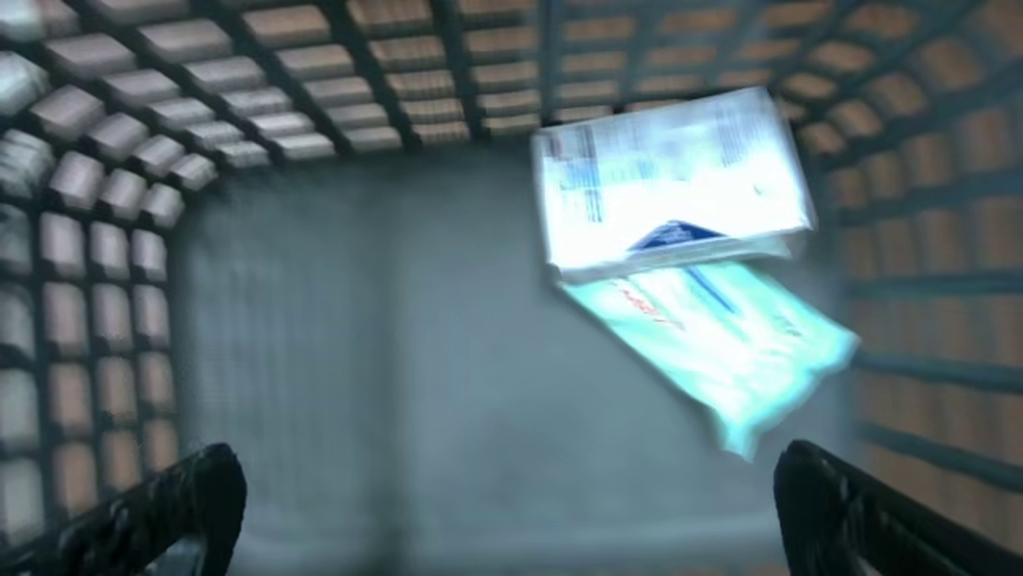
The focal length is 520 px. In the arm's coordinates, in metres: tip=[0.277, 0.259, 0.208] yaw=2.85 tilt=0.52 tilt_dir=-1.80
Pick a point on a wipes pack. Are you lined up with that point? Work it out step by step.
Wipes pack: at (744, 346)
Going straight down, the gripper lands at: (523, 371)
Offset right in the image: about 0.110 m
Offset up in the image: about 0.016 m
Image right, in the arm's axes = (cos(yaw), sin(yaw)) = (cos(2.85), sin(2.85)) = (-0.958, 0.287)
Image up, in the arm's axes = (-sin(yaw), cos(yaw)) = (-0.287, -0.958)
Move = offset right * image right + offset up * image up = 0.110 * (-0.958, 0.287) + 0.016 * (-0.287, -0.958) = (-0.110, 0.016) m
Goal = tip + move = (0.277, 0.259) + (-0.110, 0.016) = (0.167, 0.275) m
Length of the move = sqrt((-0.110)^2 + 0.016^2) = 0.111 m
Lined up (within 0.02 m)? 0.111 >= 0.02, so no
